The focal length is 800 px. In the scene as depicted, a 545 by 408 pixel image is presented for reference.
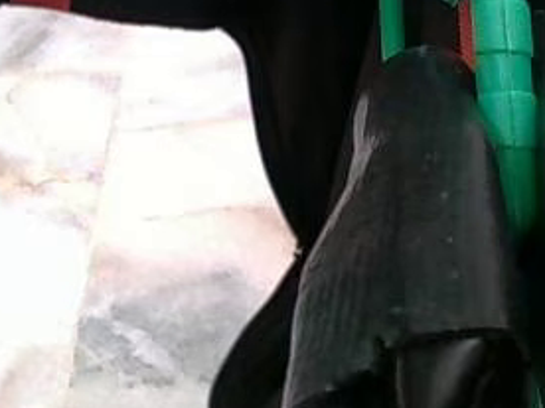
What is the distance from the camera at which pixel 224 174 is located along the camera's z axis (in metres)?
1.030

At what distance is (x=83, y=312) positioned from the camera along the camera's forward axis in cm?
93.7

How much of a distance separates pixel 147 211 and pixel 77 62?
27.7cm

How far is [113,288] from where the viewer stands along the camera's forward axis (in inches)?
37.45

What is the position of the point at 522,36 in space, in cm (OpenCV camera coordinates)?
(2.3, -1.5, 7.0)

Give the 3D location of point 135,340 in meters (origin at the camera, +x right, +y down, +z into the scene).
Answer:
(-0.147, 0.144, 0.916)

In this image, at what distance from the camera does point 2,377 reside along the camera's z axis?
901 millimetres

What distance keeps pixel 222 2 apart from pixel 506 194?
0.151 metres

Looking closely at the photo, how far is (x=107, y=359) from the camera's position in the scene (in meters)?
0.906

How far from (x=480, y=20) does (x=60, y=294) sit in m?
0.922

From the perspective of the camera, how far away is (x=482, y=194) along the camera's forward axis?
0.061 metres

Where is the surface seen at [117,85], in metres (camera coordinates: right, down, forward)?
(-0.211, -0.166, 1.115)

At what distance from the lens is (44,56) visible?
3.768ft

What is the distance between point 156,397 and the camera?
0.881m

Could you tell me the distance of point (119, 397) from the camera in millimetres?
883
